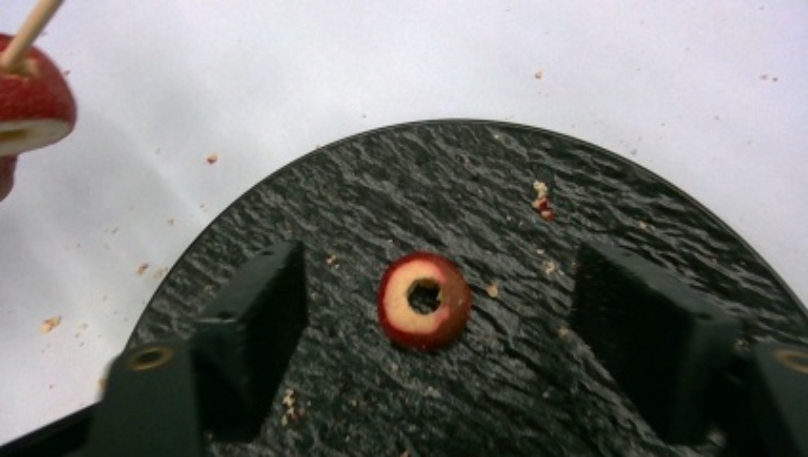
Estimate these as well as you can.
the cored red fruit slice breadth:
27mm
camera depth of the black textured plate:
143mm
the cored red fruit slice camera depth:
119mm
